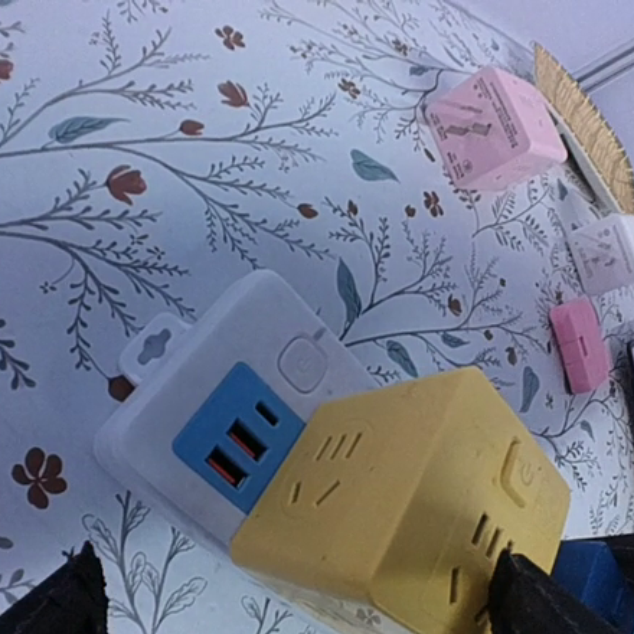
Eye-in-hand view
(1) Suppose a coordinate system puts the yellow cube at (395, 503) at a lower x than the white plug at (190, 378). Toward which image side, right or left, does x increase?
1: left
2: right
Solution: 1
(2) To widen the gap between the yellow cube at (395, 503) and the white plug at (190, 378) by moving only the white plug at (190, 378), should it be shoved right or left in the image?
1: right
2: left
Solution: 2
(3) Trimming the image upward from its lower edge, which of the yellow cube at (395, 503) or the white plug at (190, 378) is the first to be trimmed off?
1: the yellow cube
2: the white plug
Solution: 1
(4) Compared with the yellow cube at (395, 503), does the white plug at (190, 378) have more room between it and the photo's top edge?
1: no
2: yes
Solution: 1
